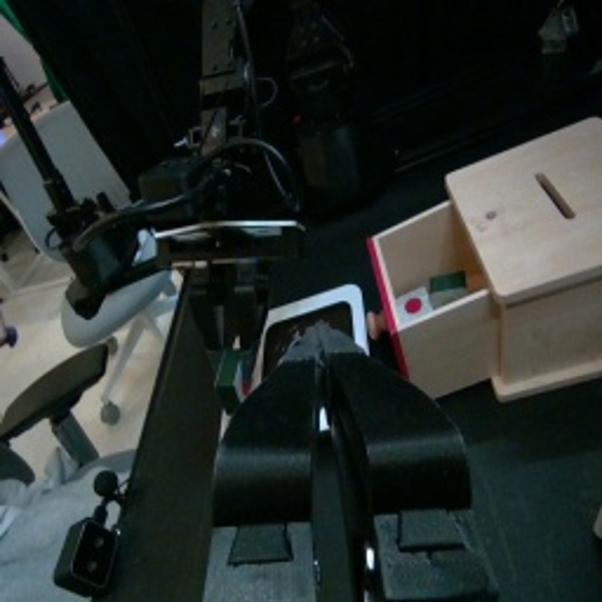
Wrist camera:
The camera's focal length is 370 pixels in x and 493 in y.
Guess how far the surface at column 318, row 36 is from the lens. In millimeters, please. around 541 mm
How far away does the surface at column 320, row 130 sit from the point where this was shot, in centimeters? around 59.7 cm
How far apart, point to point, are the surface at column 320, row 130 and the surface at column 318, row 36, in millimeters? around 103 mm
